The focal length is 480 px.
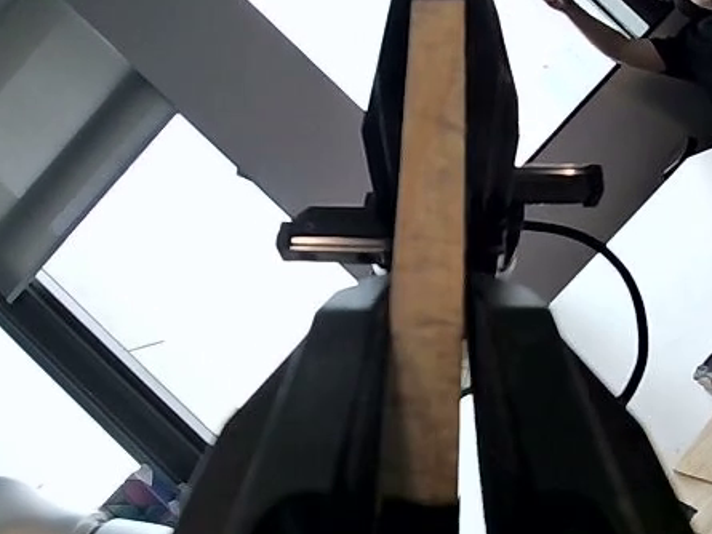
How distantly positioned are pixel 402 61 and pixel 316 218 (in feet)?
0.25

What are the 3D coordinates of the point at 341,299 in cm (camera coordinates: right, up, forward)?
(-0.2, -0.6, 8.8)

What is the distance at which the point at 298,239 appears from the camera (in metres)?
0.17

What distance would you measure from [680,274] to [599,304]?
0.460 feet

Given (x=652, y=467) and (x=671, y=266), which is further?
(x=671, y=266)

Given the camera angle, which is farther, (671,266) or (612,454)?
(671,266)

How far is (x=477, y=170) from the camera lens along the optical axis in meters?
0.12

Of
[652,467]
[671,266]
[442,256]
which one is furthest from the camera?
[671,266]

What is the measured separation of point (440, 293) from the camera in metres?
0.09

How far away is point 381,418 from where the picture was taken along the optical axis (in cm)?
7.6

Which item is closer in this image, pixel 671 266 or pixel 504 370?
pixel 504 370

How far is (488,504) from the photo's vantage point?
61mm

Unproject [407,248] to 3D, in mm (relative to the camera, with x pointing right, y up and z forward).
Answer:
(10, 3, 90)

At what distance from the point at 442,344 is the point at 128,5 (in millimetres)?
2214

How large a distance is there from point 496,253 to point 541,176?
0.115ft

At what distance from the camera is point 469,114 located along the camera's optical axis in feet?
0.35

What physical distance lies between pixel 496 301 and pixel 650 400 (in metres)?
0.36

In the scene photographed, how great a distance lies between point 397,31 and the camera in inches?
4.47

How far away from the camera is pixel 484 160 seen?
11.6 cm

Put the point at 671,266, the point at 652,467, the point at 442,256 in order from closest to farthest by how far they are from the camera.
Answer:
the point at 652,467
the point at 442,256
the point at 671,266

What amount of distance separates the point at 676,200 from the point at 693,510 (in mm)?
599

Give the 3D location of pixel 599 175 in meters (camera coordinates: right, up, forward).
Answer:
(0.087, 0.033, 0.166)

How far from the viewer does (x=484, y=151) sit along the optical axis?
11.5 centimetres
